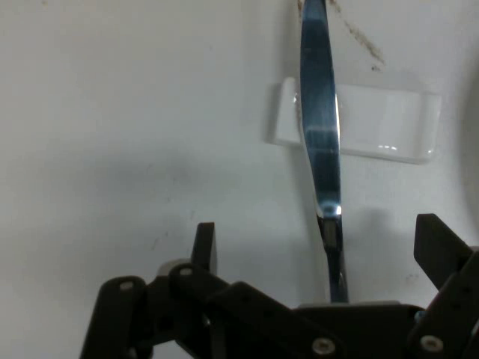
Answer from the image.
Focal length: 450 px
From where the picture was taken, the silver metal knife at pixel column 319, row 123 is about 0.21 m away.
